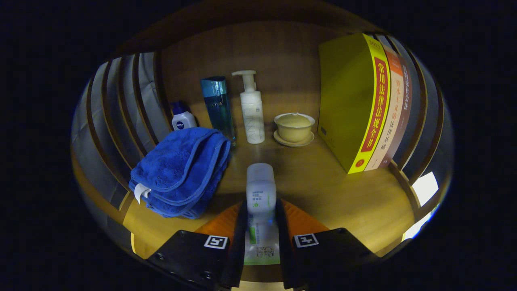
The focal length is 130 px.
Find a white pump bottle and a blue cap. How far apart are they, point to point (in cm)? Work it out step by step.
White pump bottle: pixel (252, 109), depth: about 26.5 cm
Blue cap: pixel (178, 107), depth: about 25.8 cm
Offset in the image plane: about 18.2 cm
Depth offset = 26.5 - 25.8 = 0.7 cm
Total distance = sqrt(offset in the image plane^2 + depth offset^2) = sqrt(18.2^2 + 0.7^2) = 18.2 cm
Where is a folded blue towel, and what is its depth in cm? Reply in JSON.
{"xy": [181, 172], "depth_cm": 15.1}
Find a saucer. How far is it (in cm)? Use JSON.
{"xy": [299, 144], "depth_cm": 27.3}
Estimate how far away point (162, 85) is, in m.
0.236
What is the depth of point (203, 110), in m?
0.298
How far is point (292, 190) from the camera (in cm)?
18.9
